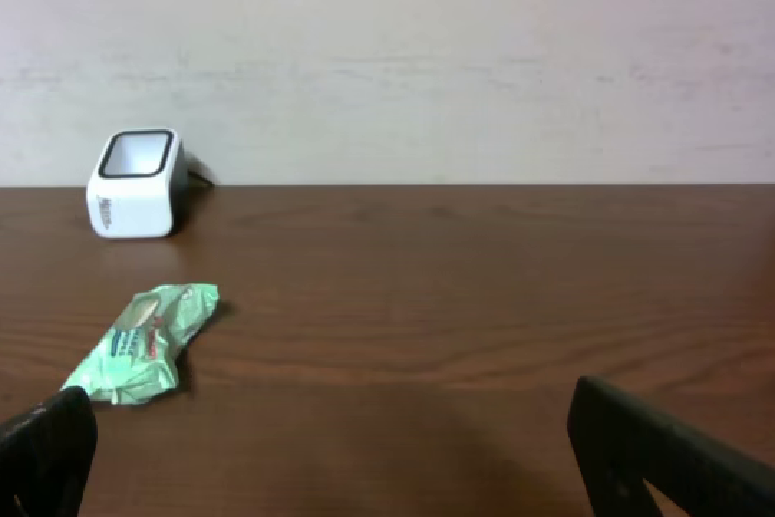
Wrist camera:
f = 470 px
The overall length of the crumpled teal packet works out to 10.8 cm.
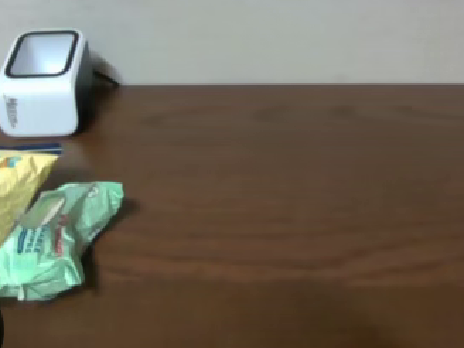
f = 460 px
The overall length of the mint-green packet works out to 10.8 cm.
